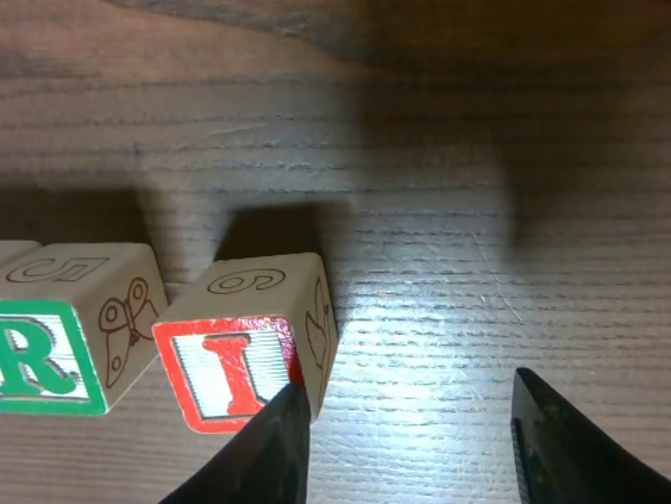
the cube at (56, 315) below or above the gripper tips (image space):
above
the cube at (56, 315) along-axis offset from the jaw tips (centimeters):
0.5
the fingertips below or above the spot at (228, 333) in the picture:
below
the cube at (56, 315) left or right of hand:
left
